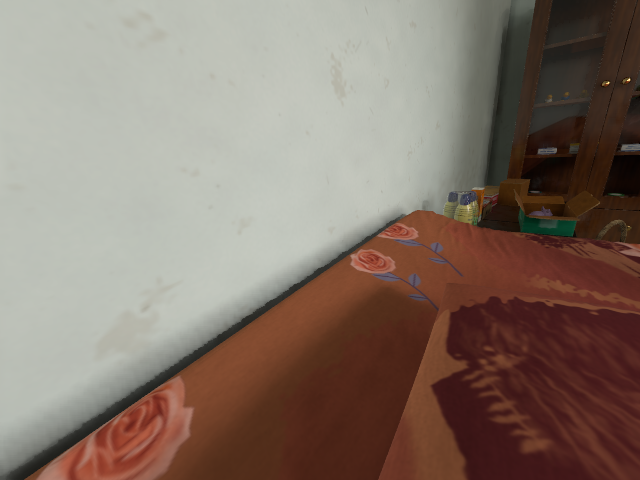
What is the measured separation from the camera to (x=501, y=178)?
2111 millimetres

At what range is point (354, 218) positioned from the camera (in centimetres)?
59.7

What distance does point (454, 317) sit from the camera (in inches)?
9.28

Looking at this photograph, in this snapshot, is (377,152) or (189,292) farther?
(377,152)

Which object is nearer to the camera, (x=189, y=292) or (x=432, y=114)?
(x=189, y=292)

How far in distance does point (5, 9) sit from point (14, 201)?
0.135m

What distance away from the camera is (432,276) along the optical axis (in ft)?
1.526

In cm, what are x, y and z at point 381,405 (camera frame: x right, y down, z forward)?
(6.2, 16.6, 26.0)

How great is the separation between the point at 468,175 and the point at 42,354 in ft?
5.891

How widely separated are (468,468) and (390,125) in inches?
27.02

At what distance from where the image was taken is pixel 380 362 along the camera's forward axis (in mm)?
304

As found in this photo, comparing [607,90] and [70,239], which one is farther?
[607,90]

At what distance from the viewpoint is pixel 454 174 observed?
4.167 feet

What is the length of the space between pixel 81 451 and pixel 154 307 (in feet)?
0.411

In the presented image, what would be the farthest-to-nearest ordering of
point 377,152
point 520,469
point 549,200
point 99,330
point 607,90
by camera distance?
point 607,90, point 549,200, point 377,152, point 99,330, point 520,469

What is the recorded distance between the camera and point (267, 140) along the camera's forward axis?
1.228ft

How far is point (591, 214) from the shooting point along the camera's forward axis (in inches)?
62.19

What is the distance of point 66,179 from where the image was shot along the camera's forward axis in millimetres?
220

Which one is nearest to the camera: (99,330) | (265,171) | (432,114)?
(99,330)

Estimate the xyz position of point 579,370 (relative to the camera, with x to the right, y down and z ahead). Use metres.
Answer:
(0.147, 0.074, 0.147)

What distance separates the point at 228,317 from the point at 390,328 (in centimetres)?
22.7

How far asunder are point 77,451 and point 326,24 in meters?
0.610

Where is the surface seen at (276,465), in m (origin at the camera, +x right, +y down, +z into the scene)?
(-0.035, 0.183, 0.210)
